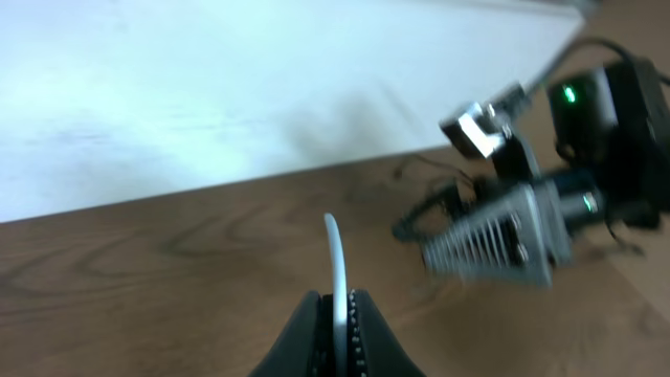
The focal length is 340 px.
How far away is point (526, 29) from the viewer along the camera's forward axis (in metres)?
0.692

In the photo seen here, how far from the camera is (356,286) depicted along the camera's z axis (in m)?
0.571

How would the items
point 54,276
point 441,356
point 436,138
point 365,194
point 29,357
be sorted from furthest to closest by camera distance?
point 436,138
point 365,194
point 441,356
point 54,276
point 29,357

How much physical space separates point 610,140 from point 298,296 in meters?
0.438

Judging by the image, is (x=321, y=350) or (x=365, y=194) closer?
(x=321, y=350)

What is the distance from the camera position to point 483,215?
0.735 feet

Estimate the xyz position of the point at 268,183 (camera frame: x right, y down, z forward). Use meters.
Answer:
(-0.134, -0.010, 0.662)

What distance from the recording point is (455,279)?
0.639m

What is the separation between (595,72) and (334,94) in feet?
1.288

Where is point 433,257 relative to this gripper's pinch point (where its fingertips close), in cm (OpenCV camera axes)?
(6.6, 1.3, 13.6)

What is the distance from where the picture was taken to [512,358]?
566mm

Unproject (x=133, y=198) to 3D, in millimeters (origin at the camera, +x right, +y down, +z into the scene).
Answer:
(-335, 15, 555)

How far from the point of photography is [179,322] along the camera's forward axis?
18.19 inches

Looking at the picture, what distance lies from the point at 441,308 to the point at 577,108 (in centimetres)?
42.3

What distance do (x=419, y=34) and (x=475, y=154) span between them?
0.369 m

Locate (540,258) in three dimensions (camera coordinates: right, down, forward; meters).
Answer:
(0.129, 0.044, 0.215)

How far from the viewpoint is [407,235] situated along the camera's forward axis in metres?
0.332

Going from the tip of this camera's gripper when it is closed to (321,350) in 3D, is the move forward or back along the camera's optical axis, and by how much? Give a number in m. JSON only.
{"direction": "back", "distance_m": 0.022}

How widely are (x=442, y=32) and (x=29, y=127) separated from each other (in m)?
0.613

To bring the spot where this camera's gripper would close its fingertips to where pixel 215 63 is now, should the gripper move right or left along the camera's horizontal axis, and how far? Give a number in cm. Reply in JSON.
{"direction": "left", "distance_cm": 15.9}

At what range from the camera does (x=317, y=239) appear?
24.05 inches

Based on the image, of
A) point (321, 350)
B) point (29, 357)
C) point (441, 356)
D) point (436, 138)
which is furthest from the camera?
point (436, 138)

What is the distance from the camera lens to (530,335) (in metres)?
0.606

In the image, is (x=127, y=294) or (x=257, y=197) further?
(x=257, y=197)

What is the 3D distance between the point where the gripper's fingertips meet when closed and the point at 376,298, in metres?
0.500

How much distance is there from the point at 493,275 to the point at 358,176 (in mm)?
531

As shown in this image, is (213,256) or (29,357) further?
(213,256)
